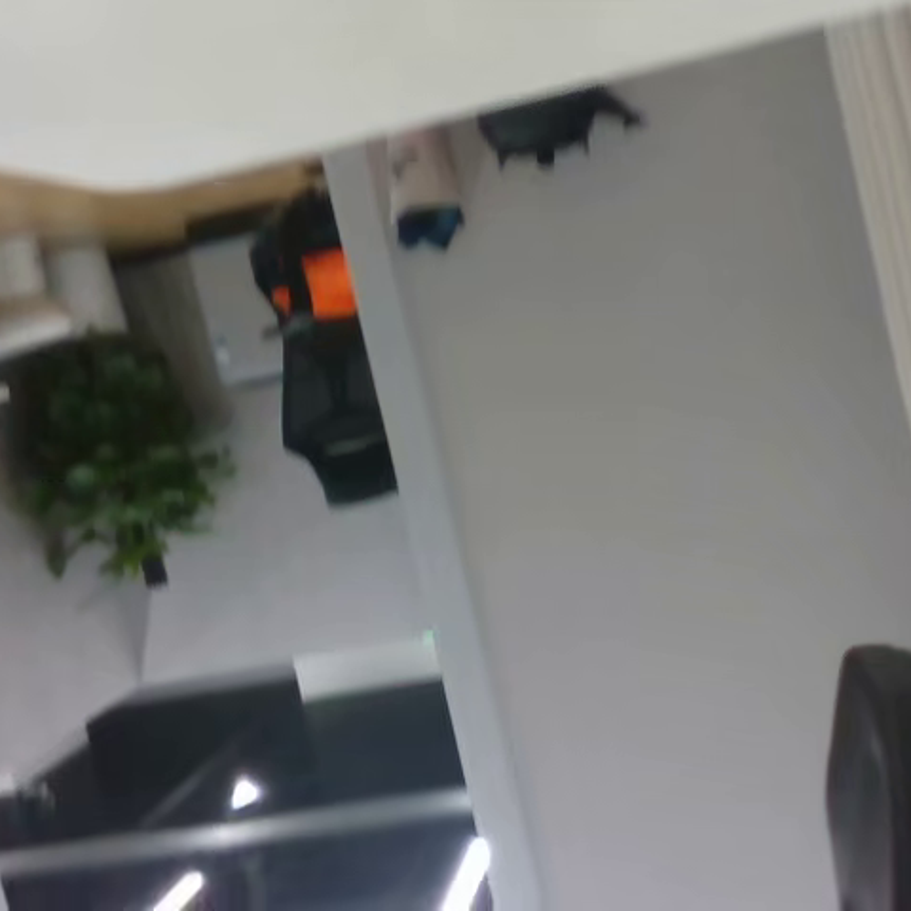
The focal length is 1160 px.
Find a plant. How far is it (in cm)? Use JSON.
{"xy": [120, 479], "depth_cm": 508.0}
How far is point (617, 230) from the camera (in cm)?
150.3
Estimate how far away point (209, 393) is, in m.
4.994
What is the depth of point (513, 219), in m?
1.532
